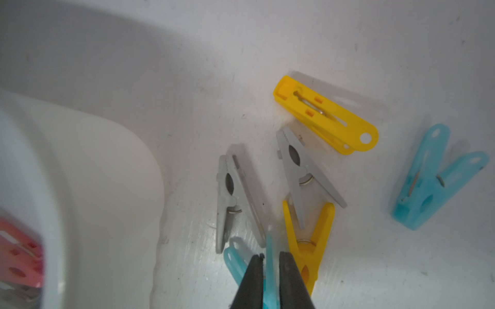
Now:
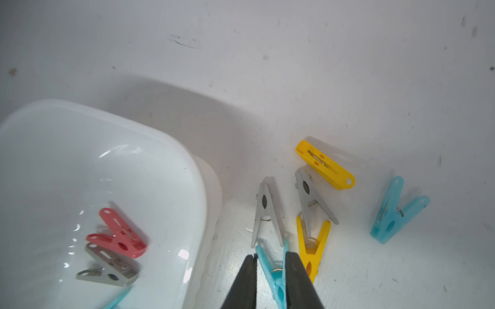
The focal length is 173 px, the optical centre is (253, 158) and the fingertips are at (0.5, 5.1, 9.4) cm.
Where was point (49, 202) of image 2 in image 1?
out of view
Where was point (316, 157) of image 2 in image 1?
[309, 102]
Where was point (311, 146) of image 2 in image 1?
[299, 85]
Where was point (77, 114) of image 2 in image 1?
out of view
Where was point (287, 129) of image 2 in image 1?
[260, 66]
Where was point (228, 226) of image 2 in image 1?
[183, 224]
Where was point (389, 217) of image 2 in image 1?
[424, 190]
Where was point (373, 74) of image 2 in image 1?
out of view
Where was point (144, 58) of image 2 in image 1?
out of view
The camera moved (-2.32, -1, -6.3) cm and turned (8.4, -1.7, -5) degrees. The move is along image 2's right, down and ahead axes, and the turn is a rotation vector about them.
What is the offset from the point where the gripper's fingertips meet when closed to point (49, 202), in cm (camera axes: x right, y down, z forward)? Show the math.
In image 1: out of view, so can't triangulate
Depth ≈ 16.4 cm
Right of the camera ≈ -19.4 cm
Down from the camera ≈ 3.8 cm
From the fingertips = (right, down, depth) - fingertips = (-19.4, 3.8, 16.4) - (0.5, 5.1, 9.4) = (-19.9, -1.3, 7.0) cm
Would closing now pinch that exact spot? no
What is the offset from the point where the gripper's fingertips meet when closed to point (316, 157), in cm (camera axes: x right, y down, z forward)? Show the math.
In image 1: (309, 102)
Lens distortion: small, but non-square pixels can throw off triangulation
Depth ≈ 15.9 cm
Right of the camera = (x - centre x) × depth / focal length = (316 - 253) × 15.9 / 173 = 5.8 cm
Down from the camera = (y - centre y) × depth / focal length = (157 - 158) × 15.9 / 173 = -0.1 cm
From the fingertips = (right, down, depth) - fingertips = (5.8, -0.1, 15.9) - (0.5, 5.1, 9.4) = (5.3, -5.2, 6.5) cm
Would closing now pinch that exact spot? no
